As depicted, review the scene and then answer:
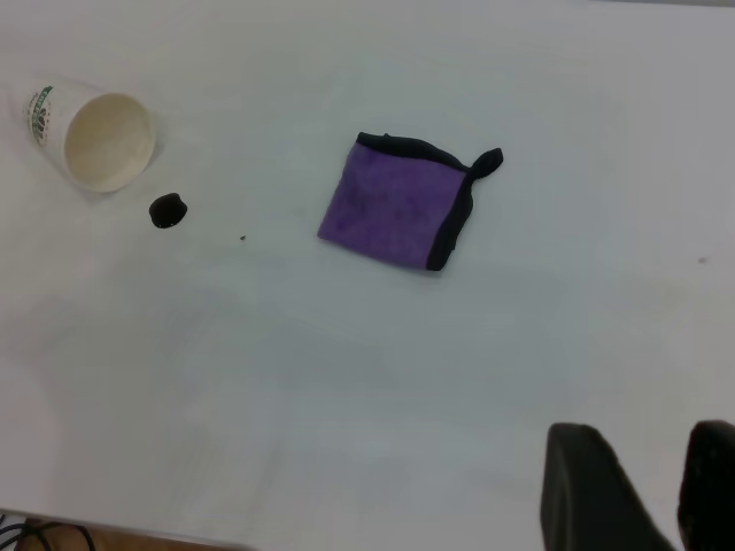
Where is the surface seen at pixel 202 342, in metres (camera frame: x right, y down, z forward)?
(-0.123, 0.047, 0.541)

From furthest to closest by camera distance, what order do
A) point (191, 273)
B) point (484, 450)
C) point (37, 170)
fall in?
point (37, 170) → point (191, 273) → point (484, 450)

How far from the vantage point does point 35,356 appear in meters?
0.54

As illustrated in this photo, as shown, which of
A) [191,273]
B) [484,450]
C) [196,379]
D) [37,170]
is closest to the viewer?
[484,450]

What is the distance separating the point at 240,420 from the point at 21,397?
0.17 metres

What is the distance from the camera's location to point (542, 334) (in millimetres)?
527

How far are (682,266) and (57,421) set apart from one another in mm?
487

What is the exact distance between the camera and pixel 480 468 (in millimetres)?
478

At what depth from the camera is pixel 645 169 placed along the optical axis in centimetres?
60.3

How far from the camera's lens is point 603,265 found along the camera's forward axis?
21.86 inches

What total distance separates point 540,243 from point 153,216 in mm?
329

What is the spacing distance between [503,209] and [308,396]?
0.23 m

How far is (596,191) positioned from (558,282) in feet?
0.33

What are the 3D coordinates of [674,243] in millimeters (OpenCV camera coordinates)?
(250, -30, 562)

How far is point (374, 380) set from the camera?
51.5 cm

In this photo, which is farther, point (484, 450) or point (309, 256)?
point (309, 256)

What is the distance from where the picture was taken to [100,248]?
59.4 centimetres

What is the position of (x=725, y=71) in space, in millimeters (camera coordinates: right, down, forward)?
(339, -196, 657)

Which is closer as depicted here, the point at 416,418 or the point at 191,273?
the point at 416,418

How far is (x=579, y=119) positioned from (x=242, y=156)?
1.007 feet

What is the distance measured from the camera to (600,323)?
53.0 centimetres

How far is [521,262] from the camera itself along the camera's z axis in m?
0.56

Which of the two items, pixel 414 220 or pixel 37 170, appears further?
pixel 37 170
